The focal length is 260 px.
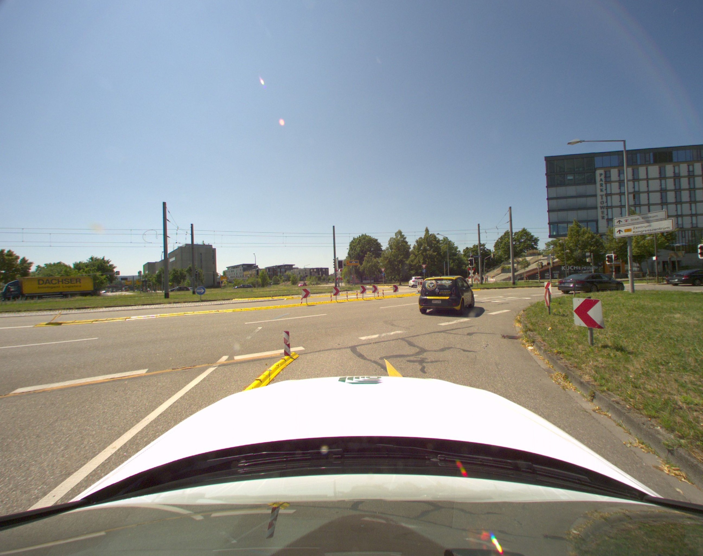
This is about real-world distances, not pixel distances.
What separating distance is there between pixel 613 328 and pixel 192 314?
14584 millimetres

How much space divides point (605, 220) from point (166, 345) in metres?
83.6

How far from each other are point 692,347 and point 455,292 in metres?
5.32

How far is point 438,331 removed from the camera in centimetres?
707

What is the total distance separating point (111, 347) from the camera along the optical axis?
250 inches

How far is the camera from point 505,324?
309 inches

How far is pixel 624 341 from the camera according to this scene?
16.4 ft

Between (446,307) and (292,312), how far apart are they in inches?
257

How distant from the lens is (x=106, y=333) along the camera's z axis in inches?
324

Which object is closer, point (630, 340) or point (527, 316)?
point (630, 340)

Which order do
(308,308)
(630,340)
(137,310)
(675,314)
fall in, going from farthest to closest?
(137,310), (308,308), (675,314), (630,340)

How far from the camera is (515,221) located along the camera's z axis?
28892mm

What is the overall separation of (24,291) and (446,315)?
58575 mm

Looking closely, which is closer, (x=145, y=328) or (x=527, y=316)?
(x=527, y=316)

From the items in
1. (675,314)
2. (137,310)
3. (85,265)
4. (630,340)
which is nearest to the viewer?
(630,340)

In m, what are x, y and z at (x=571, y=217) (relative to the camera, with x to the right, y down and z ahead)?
(50.37, -13.63, 61.64)

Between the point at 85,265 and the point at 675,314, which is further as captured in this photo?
the point at 85,265

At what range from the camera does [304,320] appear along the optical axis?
947 cm

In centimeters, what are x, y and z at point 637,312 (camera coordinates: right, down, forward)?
(907, 115, 848)

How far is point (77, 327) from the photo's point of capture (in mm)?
9671

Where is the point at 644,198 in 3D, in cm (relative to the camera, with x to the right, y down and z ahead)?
(6586, -1747, 6009)

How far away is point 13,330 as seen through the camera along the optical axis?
9.46m

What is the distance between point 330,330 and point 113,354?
196 inches
